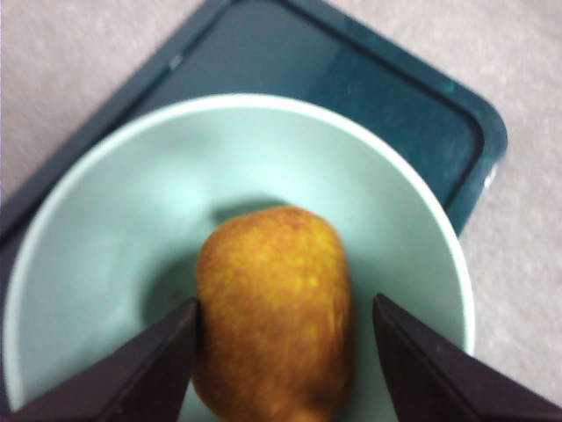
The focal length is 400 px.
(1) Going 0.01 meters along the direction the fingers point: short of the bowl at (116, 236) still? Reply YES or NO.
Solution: YES
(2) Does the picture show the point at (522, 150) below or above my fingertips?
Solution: above
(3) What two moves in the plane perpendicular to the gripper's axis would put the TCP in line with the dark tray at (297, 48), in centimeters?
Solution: right: 0.4, then up: 7.7
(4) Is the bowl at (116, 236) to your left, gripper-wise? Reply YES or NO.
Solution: YES
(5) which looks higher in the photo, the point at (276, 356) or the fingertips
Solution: the fingertips
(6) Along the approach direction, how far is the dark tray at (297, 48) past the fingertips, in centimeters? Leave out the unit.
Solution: 11.2
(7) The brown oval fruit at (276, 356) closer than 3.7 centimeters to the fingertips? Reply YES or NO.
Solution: YES
